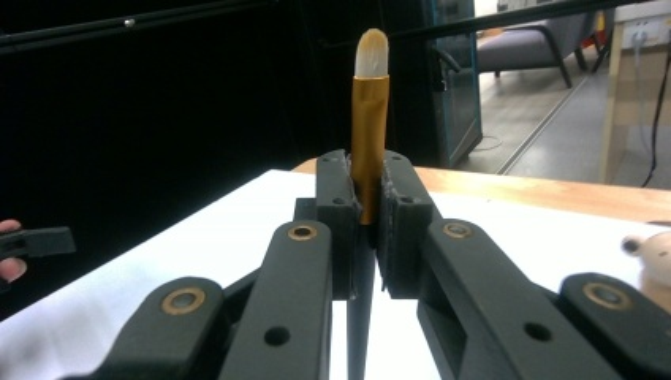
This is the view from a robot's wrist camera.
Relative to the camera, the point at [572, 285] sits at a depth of 6.0 cm.
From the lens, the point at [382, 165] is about 9.9 cm away.
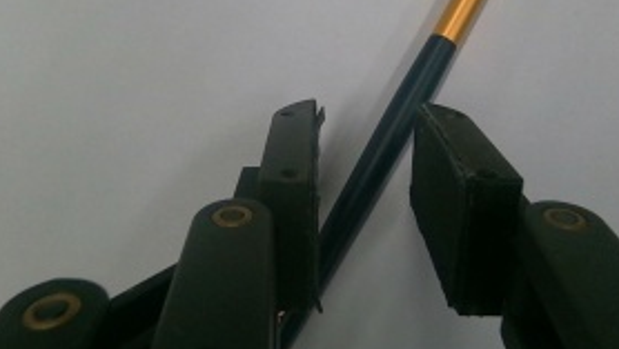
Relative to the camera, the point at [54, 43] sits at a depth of 13.3 cm.
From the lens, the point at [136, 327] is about 6.9 cm away.
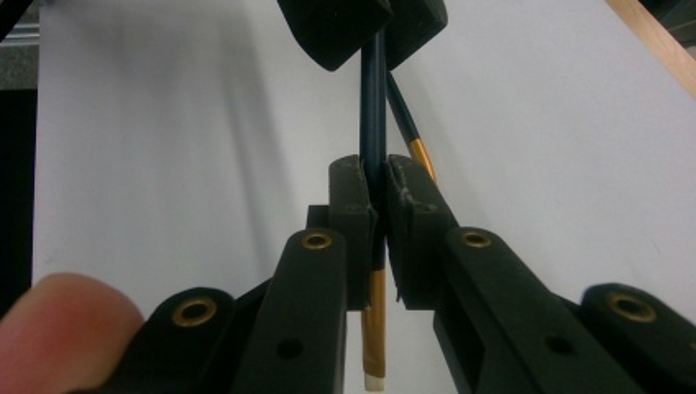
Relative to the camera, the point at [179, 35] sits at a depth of 24.2 cm.
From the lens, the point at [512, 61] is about 29.6 cm away.
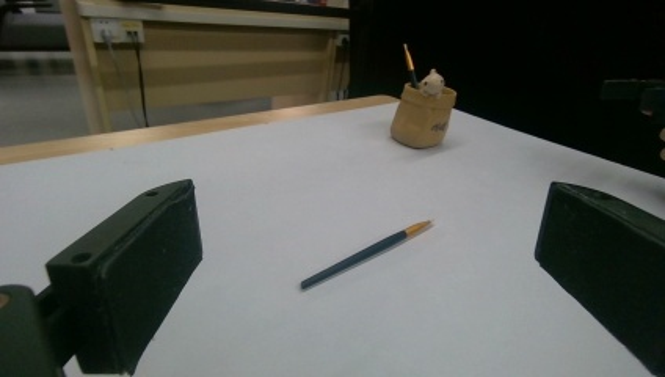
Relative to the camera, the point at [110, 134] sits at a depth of 44.7 cm.
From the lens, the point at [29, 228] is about 25.2 cm away.
